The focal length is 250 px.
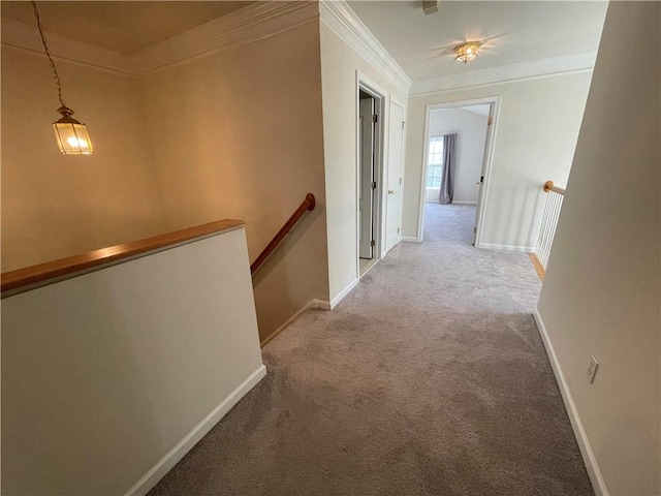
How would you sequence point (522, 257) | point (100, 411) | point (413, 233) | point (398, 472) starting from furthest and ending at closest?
1. point (413, 233)
2. point (522, 257)
3. point (398, 472)
4. point (100, 411)

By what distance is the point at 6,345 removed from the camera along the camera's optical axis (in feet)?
2.33

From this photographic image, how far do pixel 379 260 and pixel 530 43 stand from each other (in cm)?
272

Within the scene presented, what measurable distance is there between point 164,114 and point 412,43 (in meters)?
2.54

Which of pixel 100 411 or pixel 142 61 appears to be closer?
pixel 100 411

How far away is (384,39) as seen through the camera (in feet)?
7.66

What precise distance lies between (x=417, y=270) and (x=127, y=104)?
3664mm

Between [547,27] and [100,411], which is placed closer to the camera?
[100,411]

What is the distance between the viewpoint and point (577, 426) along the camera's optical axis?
47.1 inches

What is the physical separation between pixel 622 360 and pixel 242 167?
2.60 meters

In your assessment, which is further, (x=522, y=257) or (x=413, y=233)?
(x=413, y=233)

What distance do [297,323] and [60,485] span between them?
4.84 ft

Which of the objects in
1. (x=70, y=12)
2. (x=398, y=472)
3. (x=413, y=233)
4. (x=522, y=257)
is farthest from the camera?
(x=413, y=233)

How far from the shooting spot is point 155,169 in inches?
115

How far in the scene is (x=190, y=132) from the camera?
2.49 m

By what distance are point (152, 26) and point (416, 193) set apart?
3561 mm

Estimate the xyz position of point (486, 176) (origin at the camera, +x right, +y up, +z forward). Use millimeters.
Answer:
(2195, 1007, 3576)

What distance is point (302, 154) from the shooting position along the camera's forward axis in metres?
2.01

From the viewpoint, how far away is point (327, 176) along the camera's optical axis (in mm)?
2012

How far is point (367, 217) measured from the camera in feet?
11.0

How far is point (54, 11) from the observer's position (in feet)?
5.88

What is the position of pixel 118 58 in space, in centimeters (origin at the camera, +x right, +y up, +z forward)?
(-207, 184, 248)

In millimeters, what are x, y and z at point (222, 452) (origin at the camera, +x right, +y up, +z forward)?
(-511, -967, 1208)
